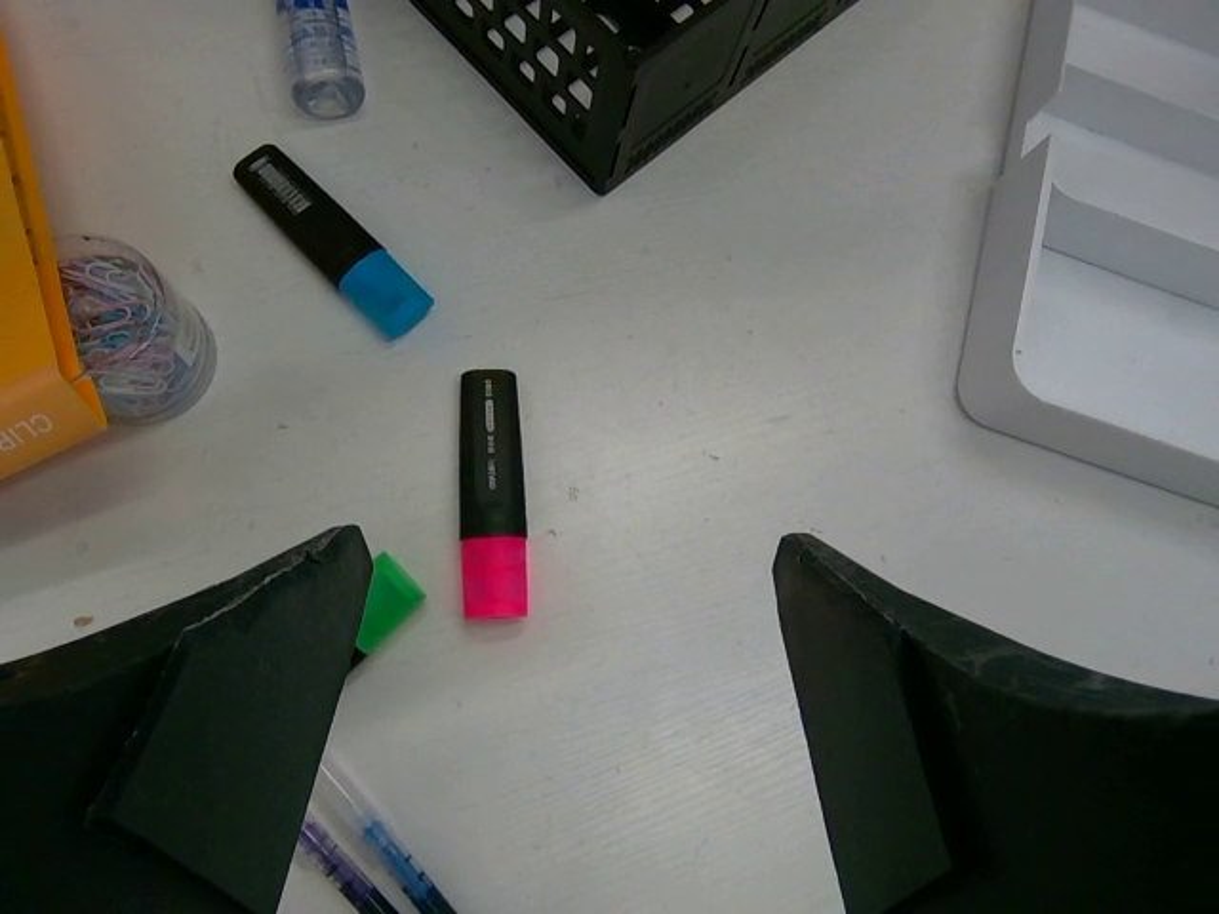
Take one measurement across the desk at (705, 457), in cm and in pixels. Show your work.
True size ≈ 44.8 cm
Endpoints: (63, 457), (1063, 457)
Apparent size = 1063 - 63 = 1000 px
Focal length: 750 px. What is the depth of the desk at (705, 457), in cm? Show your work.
Depth = focal length · true size / apparent size = 750 · 44.8 / 1000 = 33.6 cm
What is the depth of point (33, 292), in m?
0.240
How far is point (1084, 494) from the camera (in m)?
0.359
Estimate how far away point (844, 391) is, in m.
0.353
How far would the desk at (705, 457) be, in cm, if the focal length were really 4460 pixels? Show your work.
Depth = focal length · true size / apparent size = 4460 · 44.8 / 1000 = 199.8 cm
